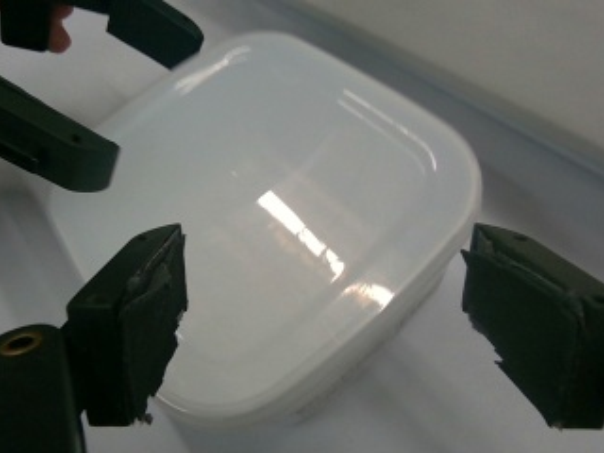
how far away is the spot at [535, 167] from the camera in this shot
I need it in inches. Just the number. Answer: 7
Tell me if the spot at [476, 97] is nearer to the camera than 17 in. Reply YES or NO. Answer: YES
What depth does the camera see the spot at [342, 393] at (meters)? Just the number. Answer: 0.15
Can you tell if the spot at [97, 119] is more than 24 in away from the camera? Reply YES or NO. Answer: NO
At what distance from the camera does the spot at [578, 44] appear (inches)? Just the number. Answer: 8
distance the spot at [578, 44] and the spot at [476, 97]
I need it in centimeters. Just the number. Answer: 5
